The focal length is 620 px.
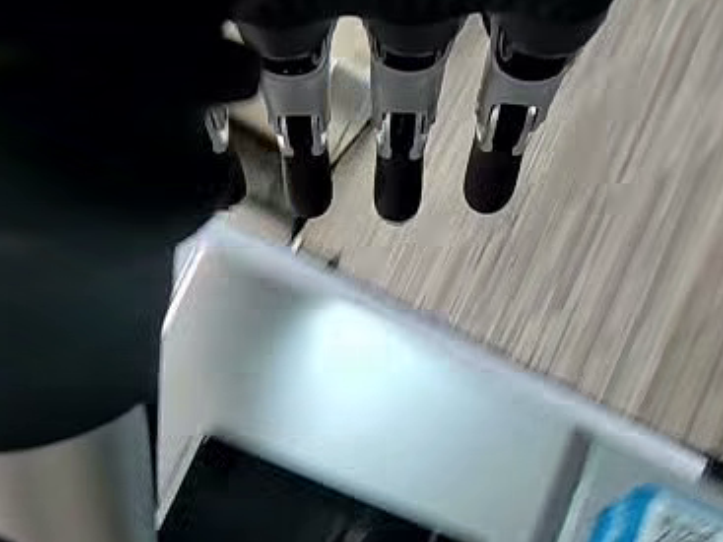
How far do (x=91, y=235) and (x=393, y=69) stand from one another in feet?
0.350

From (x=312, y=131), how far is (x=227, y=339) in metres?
0.062

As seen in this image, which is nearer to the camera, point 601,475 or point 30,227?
point 30,227

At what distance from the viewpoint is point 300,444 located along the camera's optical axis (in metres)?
0.175

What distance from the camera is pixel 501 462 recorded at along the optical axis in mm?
189

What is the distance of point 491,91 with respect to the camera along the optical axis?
0.464ft

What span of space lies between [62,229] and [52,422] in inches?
0.85

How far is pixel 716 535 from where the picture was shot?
0.666 feet

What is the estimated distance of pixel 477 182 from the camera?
0.173 m

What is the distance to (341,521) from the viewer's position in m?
0.172

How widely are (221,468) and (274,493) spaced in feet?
0.055

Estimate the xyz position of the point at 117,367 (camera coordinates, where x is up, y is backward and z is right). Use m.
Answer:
(-0.010, -0.065, -0.026)

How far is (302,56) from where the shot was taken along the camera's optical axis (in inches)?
5.03

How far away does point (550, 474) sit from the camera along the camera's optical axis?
7.56 inches

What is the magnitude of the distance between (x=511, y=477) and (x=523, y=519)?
0.044ft

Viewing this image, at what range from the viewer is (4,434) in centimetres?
6.1

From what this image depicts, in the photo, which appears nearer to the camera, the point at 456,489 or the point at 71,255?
the point at 71,255

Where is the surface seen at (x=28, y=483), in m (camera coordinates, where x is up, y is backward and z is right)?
(-0.022, -0.063, -0.035)

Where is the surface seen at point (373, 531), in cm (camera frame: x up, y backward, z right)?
(-7.6, -17.4, 0.4)

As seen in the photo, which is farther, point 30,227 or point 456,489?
point 456,489
